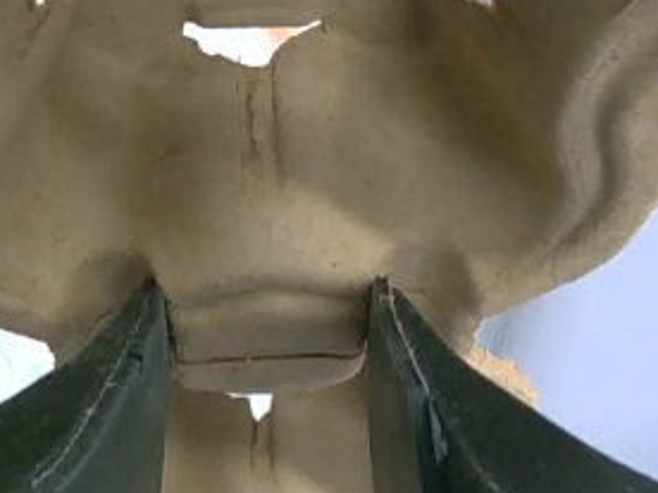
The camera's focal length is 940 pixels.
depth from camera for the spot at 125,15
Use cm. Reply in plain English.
Looking through the camera, the spot at 125,15 is about 14.1 cm away.
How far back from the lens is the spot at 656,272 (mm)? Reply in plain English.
The camera is separated from the spot at 656,272 by 681 mm.
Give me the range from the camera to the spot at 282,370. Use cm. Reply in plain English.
Along the camera's viewing axis, the spot at 282,370 is 15.3 cm out.
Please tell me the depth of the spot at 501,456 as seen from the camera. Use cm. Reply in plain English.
Measured from the camera, the spot at 501,456 is 8.5 cm away.
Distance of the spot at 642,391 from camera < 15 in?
No
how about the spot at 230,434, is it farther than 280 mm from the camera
No
